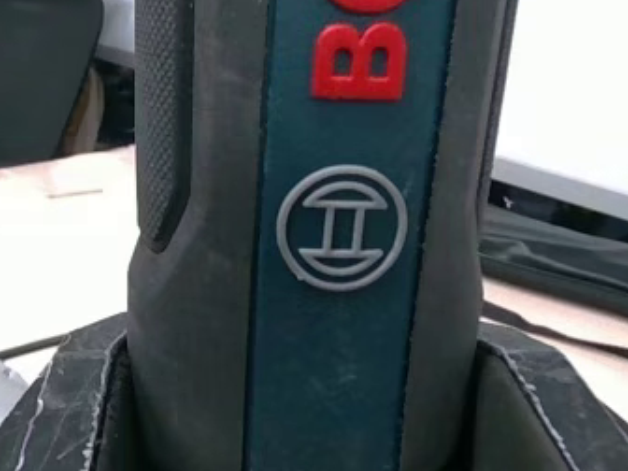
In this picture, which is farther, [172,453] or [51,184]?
[51,184]

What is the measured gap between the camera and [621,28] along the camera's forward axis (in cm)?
83.1

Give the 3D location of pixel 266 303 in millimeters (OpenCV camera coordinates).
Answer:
(-4, 6, 66)

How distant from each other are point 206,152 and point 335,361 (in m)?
0.02

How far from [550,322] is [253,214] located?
0.55 metres

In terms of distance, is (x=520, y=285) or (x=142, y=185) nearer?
(x=142, y=185)

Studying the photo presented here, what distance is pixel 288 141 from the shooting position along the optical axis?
0.06m

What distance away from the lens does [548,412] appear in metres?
0.07

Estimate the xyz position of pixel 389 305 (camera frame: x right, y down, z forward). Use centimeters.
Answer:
(0.7, 0.6, 6.9)

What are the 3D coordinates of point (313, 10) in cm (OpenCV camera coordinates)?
(0.0, -1.9, 6.1)

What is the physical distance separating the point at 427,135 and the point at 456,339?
0.02 m

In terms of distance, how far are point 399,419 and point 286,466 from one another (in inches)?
0.47

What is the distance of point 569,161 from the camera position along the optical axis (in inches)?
34.60

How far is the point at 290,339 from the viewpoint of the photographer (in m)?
0.07

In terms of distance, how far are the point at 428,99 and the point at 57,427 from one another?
0.145 ft

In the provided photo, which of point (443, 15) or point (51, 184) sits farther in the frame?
point (51, 184)

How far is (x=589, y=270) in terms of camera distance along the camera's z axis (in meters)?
0.61

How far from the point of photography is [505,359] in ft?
0.26

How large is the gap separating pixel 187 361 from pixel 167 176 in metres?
0.02

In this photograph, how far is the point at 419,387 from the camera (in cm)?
7.3

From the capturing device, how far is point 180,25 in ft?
0.21
